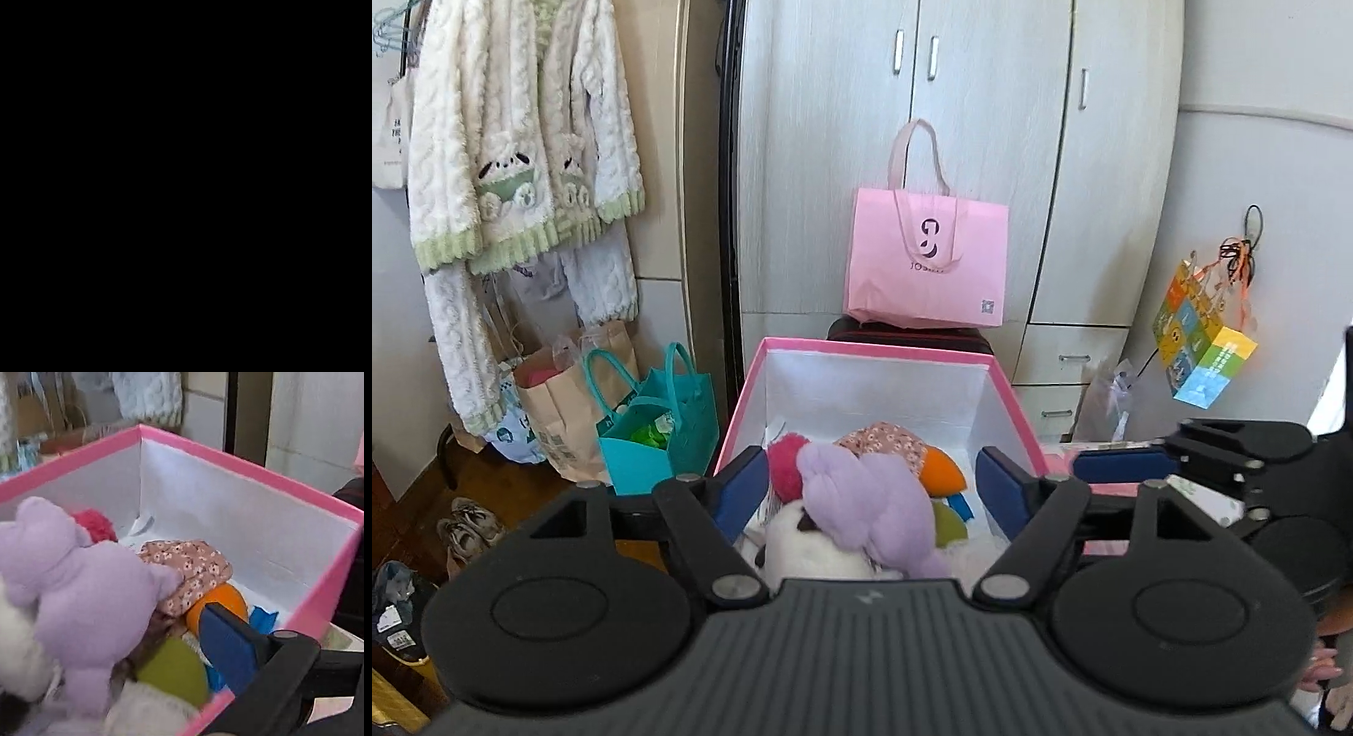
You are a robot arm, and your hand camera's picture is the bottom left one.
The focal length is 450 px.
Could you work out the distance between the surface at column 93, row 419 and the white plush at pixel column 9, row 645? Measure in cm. 133.8 cm
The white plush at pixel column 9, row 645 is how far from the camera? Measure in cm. 25.2 cm
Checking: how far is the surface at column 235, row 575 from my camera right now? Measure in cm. 38.3 cm
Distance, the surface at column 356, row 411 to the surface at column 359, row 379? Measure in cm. 6.7 cm
